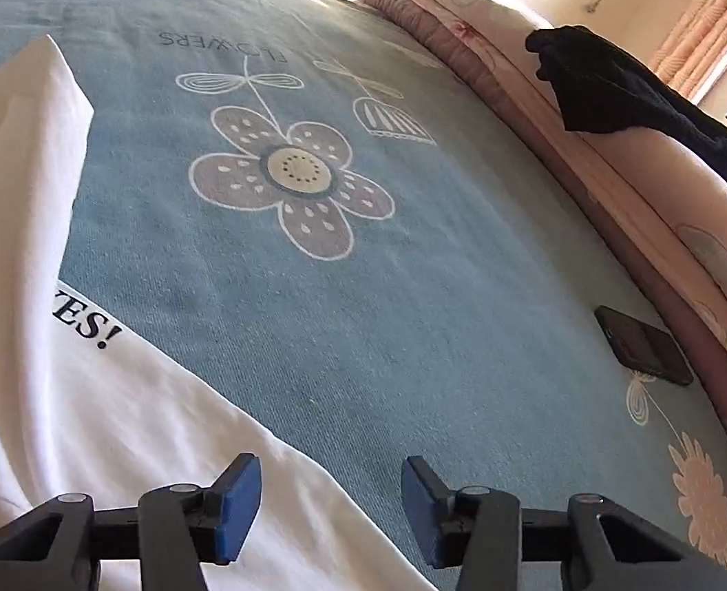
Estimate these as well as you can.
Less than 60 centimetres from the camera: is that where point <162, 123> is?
Yes.

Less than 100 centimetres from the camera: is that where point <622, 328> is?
Yes.

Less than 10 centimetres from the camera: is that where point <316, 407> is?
No.

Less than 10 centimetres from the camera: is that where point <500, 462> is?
No.

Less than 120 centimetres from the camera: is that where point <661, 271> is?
Yes.

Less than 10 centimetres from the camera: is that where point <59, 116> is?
No.

